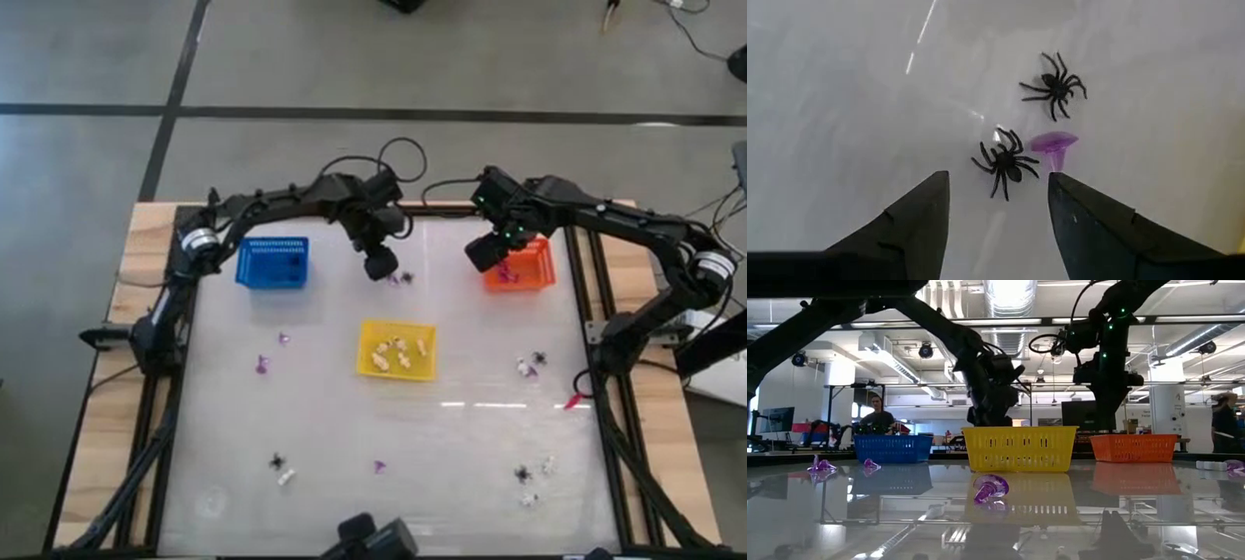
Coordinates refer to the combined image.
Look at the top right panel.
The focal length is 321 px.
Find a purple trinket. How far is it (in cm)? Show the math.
Pixel: (1054, 142)
Endpoints: (1034, 137), (1065, 154)
Apparent size = sqrt((1065 - 1034)**2 + (154 - 137)**2) = 35 px
Actual size ~ 1.8 cm
Distance from the camera = focal length * actual size / apparent size = 321 * 1.8 / 35 = 16.5 cm
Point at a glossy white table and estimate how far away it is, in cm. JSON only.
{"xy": [831, 97], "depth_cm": 13.9}
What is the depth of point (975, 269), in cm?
15.4
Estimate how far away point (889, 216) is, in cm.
7.2
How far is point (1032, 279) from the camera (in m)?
0.160
